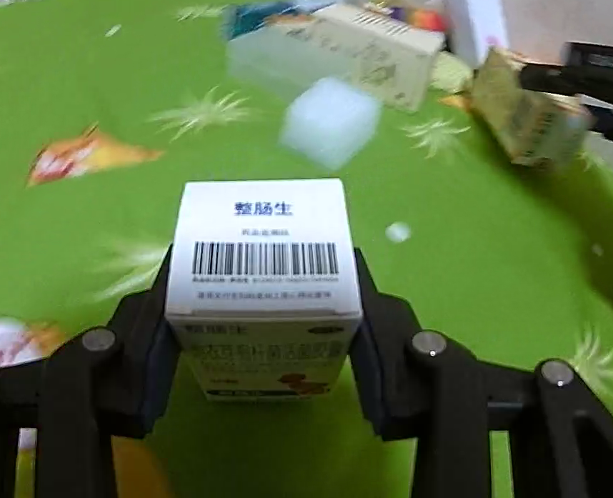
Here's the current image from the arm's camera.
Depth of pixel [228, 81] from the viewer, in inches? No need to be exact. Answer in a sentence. The camera sees pixel [228, 81] at a depth of 11 in.
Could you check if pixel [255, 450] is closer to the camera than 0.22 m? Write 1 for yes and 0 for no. 1
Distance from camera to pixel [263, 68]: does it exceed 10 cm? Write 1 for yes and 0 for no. 1
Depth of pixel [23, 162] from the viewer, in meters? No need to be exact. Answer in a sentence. Measured from the camera, pixel [23, 162] is 0.19 m away.
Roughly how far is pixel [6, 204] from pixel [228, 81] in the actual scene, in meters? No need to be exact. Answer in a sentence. A straight line from pixel [6, 204] to pixel [228, 81] would be 0.18 m long.
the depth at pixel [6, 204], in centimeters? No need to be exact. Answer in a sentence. Seen from the camera, pixel [6, 204] lies at a depth of 17 cm.
